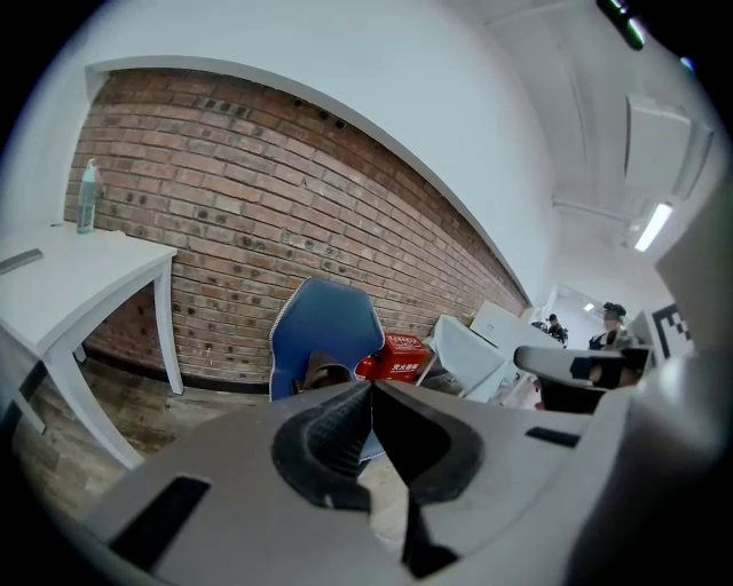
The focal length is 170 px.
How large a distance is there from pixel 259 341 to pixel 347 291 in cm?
51.7

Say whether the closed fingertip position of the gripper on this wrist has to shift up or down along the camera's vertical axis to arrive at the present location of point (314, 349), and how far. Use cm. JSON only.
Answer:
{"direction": "down", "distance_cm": 16.3}

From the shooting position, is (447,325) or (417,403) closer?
(417,403)

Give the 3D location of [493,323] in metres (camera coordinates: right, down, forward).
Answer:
(0.890, 0.215, 1.061)

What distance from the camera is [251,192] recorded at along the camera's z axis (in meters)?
0.515

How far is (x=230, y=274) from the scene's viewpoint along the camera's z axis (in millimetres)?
587

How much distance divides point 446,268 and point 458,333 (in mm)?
489

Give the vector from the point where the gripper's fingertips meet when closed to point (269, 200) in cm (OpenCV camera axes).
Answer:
(-37.9, -40.4, 44.7)

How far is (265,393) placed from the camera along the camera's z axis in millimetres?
853

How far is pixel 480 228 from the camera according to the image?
3.262 feet

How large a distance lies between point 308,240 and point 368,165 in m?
0.425

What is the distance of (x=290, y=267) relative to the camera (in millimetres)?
692

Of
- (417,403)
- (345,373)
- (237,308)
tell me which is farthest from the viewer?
(237,308)

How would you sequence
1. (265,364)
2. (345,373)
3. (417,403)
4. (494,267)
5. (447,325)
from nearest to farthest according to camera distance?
(417,403), (345,373), (265,364), (447,325), (494,267)

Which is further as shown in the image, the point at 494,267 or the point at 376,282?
the point at 494,267

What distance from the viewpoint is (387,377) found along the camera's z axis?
1.003 metres

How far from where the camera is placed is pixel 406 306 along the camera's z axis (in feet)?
3.610

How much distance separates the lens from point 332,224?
704mm

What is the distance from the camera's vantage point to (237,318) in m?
0.663

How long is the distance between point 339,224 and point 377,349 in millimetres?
573

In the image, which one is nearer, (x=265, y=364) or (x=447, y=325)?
(x=265, y=364)

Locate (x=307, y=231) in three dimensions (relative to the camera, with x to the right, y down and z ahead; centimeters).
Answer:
(-24.8, -25.4, 66.8)

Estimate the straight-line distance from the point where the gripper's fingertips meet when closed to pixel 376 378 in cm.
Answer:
99.0

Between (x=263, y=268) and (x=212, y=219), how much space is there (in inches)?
11.01

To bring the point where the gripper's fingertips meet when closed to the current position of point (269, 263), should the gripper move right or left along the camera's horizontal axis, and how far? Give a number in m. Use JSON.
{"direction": "left", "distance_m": 0.410}

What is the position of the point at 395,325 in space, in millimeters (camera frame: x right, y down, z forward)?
(187, 217, 1127)

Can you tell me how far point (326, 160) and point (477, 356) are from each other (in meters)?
1.394
